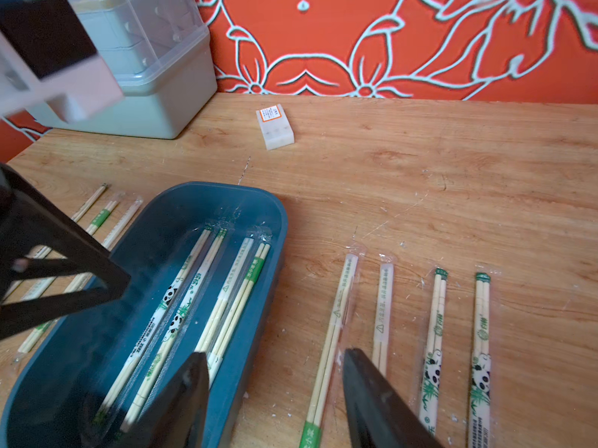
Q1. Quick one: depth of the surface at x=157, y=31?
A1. about 388 millimetres

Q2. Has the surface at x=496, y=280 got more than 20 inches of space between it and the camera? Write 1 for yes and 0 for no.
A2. 0

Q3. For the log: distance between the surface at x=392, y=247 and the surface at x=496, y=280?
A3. about 93 millimetres

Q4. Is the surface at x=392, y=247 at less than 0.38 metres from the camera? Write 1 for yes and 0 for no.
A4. 1

